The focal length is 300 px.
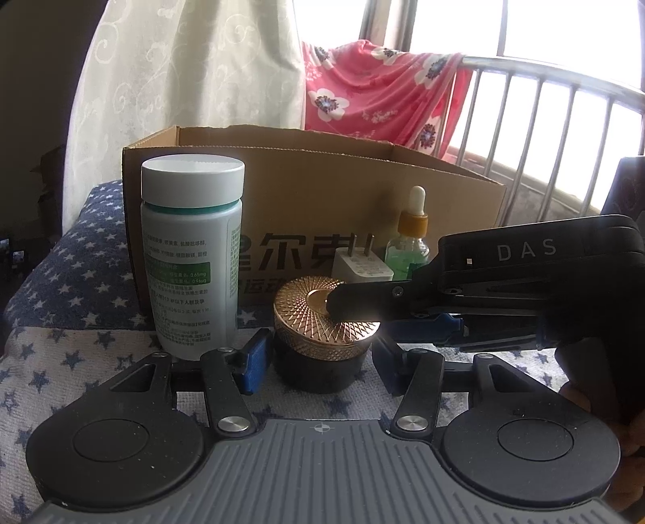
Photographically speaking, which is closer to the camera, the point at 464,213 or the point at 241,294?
the point at 241,294

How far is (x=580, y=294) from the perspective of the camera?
2.79 inches

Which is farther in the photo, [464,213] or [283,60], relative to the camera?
[283,60]

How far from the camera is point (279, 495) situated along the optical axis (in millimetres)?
42

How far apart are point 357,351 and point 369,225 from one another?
97mm

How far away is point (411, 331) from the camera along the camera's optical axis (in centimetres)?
15.9

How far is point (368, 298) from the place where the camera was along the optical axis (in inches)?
4.90

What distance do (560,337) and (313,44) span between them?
6.088 ft

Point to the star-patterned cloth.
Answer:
(60,282)

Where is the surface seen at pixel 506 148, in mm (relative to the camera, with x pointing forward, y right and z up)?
(931, 692, 445)

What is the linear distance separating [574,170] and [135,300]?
1151mm

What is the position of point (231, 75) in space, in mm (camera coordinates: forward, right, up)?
(886, -327, 677)

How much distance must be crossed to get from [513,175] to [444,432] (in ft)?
3.838

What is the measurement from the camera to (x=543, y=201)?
839 millimetres

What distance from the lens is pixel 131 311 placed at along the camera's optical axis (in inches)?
6.88

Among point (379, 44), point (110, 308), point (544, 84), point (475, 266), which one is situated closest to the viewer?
point (475, 266)

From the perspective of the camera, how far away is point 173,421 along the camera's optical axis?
58mm

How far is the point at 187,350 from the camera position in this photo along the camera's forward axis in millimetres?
148
